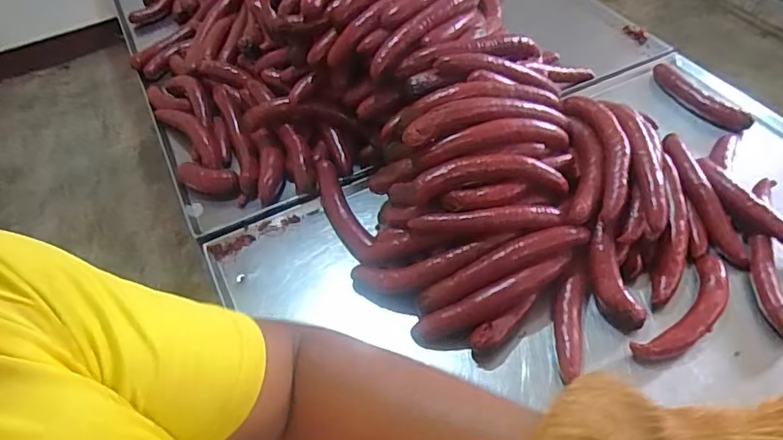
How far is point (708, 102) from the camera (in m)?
1.10
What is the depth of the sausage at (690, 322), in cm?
81.5
